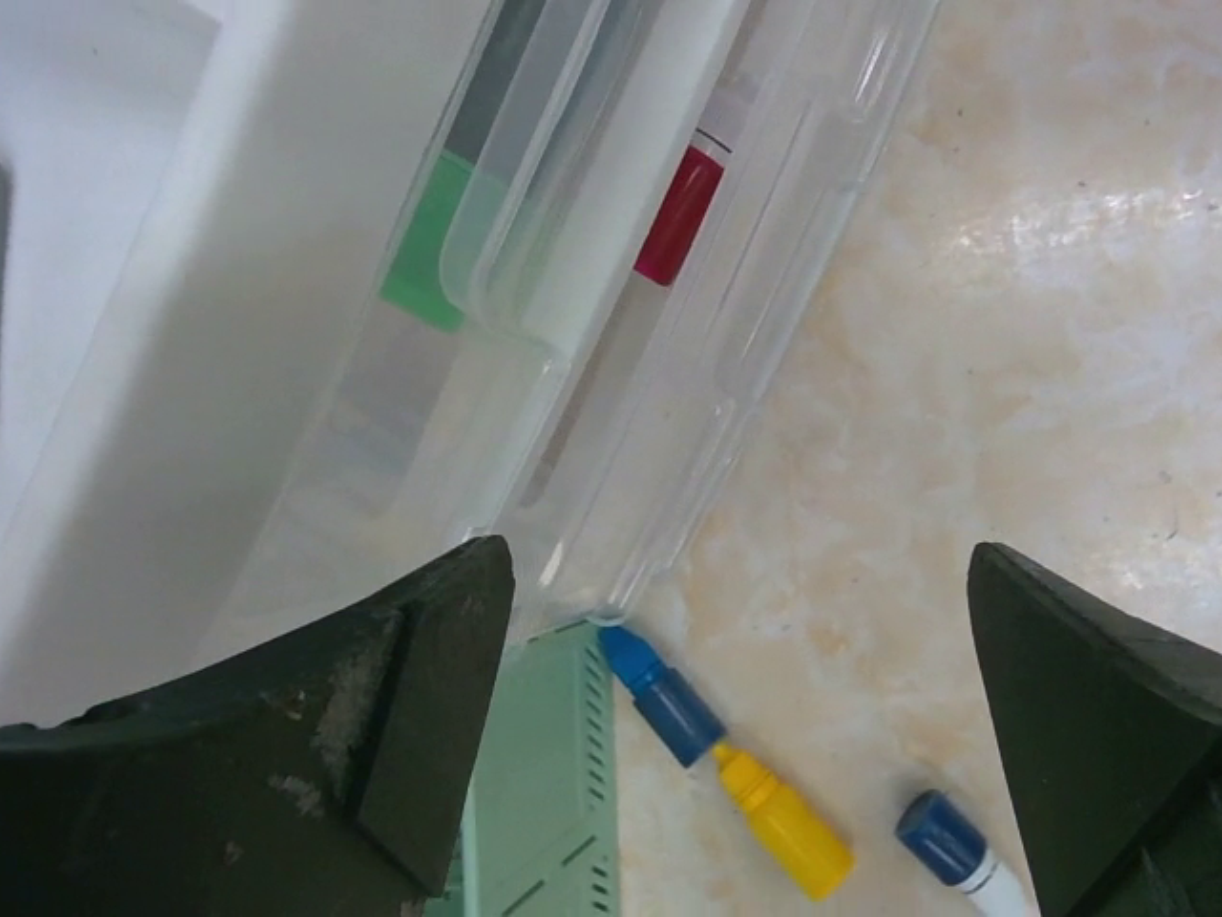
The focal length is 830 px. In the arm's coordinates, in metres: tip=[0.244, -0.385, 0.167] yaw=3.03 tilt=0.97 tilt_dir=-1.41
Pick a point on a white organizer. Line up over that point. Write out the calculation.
White organizer: at (251, 440)
Going straight down, the gripper lands at: (887, 535)
Offset right in the picture ~ -0.049 m
Offset up in the picture ~ 0.020 m
Picture right, in the arm's axes = (cos(yaw), sin(yaw)) = (cos(3.03), sin(3.03)) = (-0.994, 0.111)
Picture up, in the arm's axes = (-sin(yaw), cos(yaw)) = (-0.111, -0.994)
Move = offset right * picture right + offset up * picture up = -0.049 * (-0.994, 0.111) + 0.020 * (-0.111, -0.994) = (0.046, -0.025) m
New position = tip + move = (0.244, -0.385) + (0.046, -0.025) = (0.290, -0.410) m
Distance to move = sqrt(0.046**2 + (-0.025)**2) = 0.052 m
Already lined up (within 0.02 m)? 0.052 >= 0.02, so no
